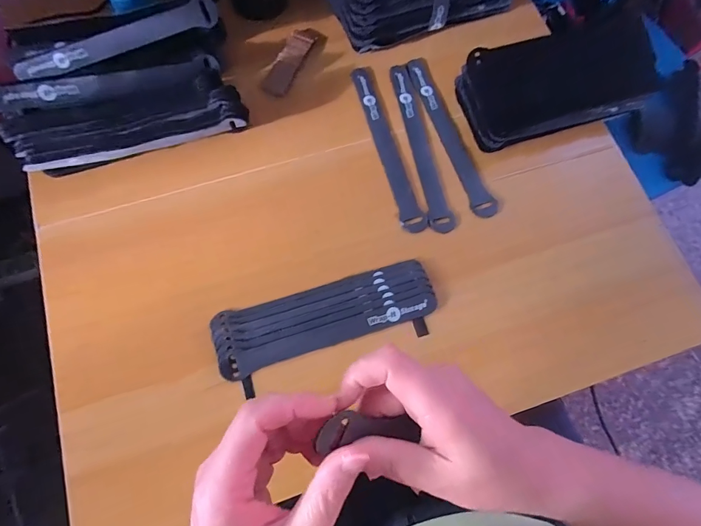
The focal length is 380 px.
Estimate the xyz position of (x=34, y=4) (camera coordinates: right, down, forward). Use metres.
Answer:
(-0.407, -0.333, 0.494)

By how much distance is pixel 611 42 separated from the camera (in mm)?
691

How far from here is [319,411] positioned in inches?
7.42

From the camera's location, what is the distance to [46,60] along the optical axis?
40.1 centimetres

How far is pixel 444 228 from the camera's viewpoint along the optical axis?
0.382 m

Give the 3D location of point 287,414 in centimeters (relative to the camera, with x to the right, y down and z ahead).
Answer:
(-3.0, 7.1, 17.9)

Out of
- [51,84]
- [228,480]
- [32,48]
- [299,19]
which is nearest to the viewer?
[228,480]

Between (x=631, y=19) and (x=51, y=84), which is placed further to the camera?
(x=631, y=19)

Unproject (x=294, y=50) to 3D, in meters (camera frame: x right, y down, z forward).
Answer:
(-0.066, -0.252, 0.454)

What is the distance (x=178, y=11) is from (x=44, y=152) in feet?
0.653

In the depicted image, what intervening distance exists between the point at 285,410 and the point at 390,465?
0.062m

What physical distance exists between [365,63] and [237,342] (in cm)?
35.4

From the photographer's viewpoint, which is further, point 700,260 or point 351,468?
point 700,260

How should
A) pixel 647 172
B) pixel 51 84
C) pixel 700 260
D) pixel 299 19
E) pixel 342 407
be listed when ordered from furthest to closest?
1. pixel 700 260
2. pixel 647 172
3. pixel 299 19
4. pixel 51 84
5. pixel 342 407

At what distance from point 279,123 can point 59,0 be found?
0.352 meters

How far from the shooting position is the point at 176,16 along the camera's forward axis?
0.407 m

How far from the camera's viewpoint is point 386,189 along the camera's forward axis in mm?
401

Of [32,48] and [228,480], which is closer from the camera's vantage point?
[228,480]

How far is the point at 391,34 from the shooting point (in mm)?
444

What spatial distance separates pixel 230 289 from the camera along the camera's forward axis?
1.329 feet

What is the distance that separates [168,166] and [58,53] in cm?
15.3

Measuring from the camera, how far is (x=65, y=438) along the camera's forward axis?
0.315 m
